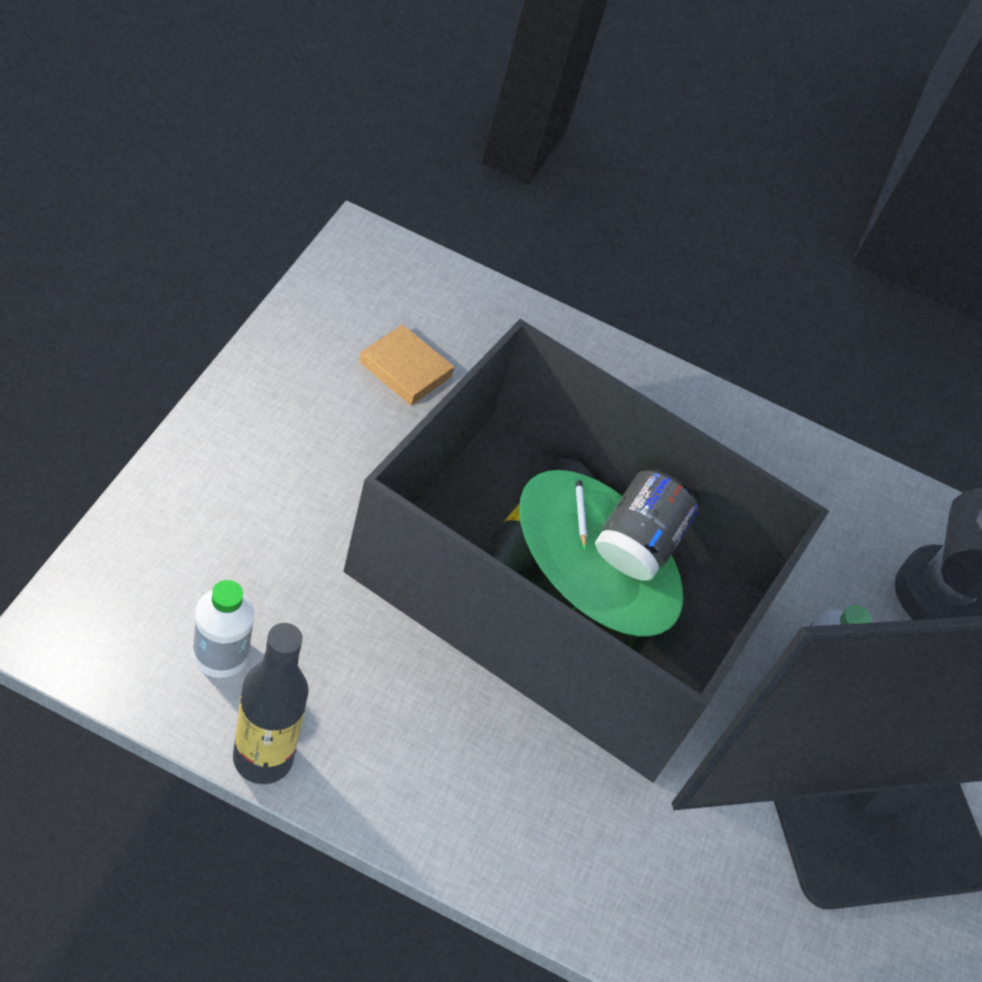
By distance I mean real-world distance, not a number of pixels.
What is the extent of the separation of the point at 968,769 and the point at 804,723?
10.78 inches

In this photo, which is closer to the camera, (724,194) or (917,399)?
(917,399)

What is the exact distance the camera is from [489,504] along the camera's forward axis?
1.633 m

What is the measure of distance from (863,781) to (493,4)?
2.631 metres

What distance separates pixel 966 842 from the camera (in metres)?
1.491

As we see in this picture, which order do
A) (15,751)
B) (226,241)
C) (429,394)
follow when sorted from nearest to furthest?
(429,394), (15,751), (226,241)

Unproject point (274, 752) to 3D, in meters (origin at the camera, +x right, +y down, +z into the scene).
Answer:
(-0.203, 0.245, 1.323)

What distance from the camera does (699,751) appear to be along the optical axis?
1500 mm

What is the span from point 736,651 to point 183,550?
0.592 meters

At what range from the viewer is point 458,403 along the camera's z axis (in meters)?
1.527

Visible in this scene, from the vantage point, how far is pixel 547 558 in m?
1.497

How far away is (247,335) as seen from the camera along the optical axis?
1.712 metres

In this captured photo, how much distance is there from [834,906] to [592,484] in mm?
520

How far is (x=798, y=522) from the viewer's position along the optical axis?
1537 millimetres

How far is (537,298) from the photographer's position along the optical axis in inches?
72.99

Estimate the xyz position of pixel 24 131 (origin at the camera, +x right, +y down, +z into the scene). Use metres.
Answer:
(-0.959, -0.739, 2.904)

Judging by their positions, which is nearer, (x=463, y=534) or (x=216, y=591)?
(x=216, y=591)

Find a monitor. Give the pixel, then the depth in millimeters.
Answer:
[869, 739], 1284 millimeters

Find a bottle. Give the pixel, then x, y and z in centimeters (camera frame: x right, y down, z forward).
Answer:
(271, 709), at (-19.6, 19.5, 126.1)
